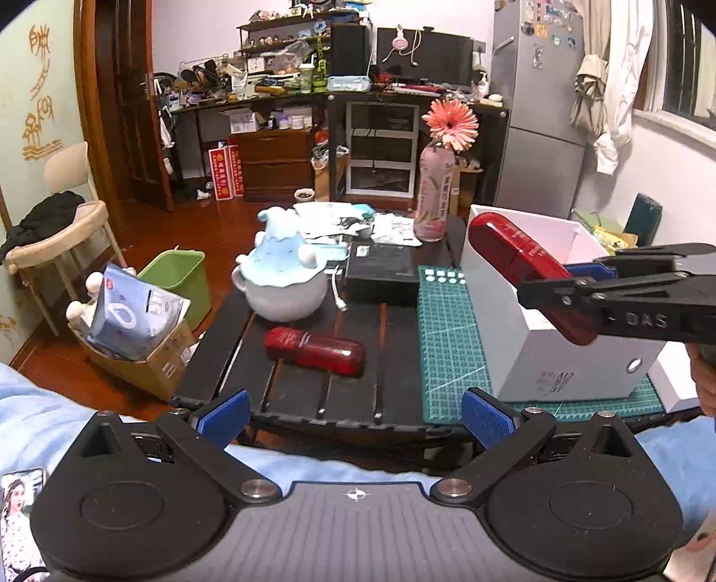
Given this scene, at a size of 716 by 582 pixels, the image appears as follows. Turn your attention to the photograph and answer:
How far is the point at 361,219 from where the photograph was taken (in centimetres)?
58.8

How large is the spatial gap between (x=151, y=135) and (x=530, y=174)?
2.349 metres

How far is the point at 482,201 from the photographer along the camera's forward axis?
6.129ft

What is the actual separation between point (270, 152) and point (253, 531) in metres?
2.123

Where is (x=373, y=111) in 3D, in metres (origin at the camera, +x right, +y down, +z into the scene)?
(0.100, -1.238, 1.783)

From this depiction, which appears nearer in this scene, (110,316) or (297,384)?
(297,384)

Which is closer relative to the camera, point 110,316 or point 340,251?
point 340,251

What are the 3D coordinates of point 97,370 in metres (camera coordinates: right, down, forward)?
(-0.957, 0.212, 0.936)

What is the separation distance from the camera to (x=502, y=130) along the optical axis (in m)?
1.493

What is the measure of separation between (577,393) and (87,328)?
3.745 feet

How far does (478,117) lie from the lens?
5.964ft

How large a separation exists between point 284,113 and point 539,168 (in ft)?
4.998

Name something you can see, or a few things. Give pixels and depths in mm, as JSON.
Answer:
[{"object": "black slatted table", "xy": [295, 394], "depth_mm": 348}, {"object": "orange-pink flower", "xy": [452, 125], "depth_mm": 480}, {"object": "pale blue mountain-shaped lid", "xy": [286, 278], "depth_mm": 380}, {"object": "white box", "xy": [568, 358], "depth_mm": 287}]

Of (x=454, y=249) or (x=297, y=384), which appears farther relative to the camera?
(x=454, y=249)

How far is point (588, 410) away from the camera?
318 millimetres

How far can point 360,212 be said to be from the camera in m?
0.605

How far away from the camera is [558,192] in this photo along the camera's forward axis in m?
1.600

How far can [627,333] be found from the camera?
0.117 meters
